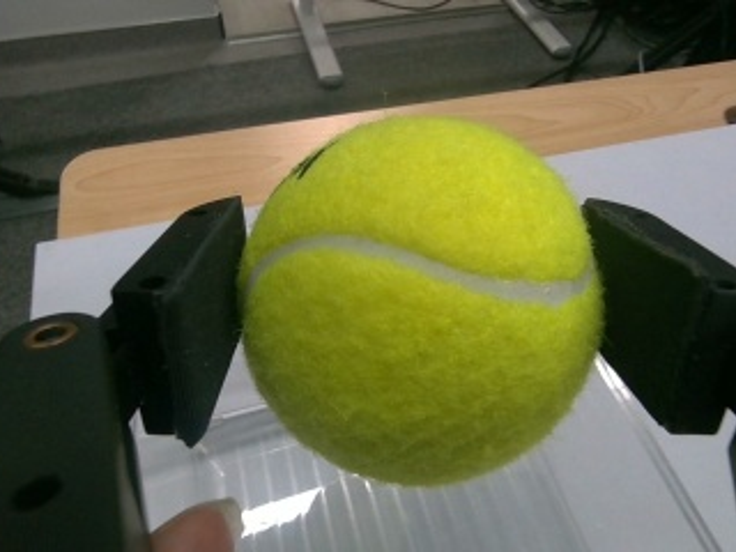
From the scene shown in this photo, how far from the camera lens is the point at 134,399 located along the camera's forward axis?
0.080 metres

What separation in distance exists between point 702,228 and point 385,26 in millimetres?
1616

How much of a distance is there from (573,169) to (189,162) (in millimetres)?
271

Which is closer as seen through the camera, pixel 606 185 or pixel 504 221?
pixel 504 221

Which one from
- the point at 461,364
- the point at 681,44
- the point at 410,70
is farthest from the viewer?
the point at 410,70

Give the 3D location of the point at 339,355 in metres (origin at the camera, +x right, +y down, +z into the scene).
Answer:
(-0.005, 0.013, 0.080)

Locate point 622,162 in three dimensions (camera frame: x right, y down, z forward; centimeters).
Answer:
(18.2, -8.1, 35.1)

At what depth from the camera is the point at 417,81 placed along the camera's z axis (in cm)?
152.9

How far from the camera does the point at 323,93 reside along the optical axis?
1.462 metres

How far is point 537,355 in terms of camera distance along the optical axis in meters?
0.078

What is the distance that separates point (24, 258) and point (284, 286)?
123.6cm

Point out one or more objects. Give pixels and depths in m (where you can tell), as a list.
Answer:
- tennis ball (422,300): 0.075 m
- clear plastic tray (468,507)

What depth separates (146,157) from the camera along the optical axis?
0.358m

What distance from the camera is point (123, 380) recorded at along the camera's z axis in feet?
0.256

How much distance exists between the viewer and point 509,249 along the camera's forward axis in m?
0.078

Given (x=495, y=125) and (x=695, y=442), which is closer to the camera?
(x=695, y=442)

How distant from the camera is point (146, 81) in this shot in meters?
1.437

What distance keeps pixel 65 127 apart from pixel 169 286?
1499 millimetres
